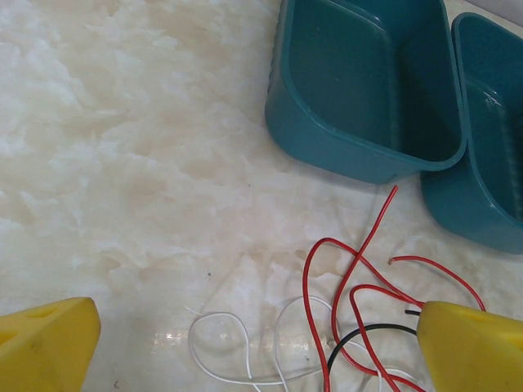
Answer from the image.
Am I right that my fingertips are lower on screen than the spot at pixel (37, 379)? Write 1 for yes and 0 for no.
0
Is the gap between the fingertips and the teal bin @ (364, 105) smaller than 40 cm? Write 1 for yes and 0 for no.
1
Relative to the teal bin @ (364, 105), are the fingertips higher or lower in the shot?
lower
